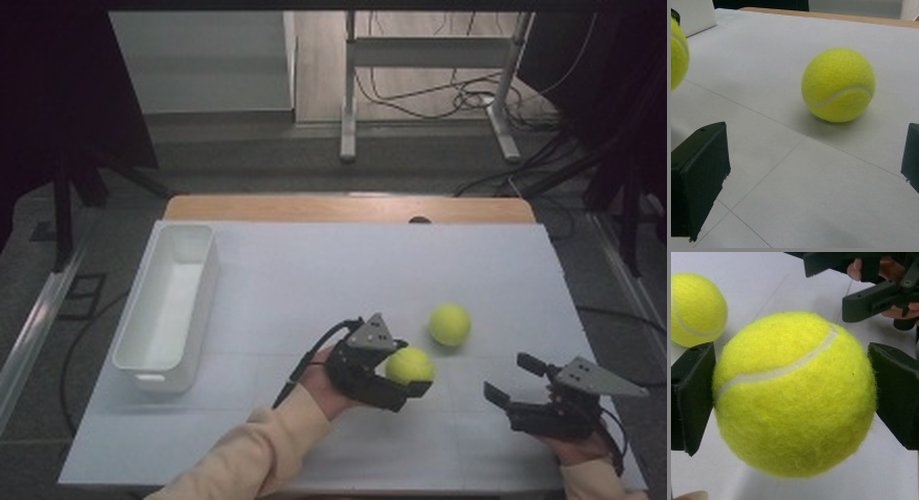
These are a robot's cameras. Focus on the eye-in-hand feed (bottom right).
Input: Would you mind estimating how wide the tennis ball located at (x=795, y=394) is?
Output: 6.2 cm.
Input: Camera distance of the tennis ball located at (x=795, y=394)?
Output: 7.2 cm.
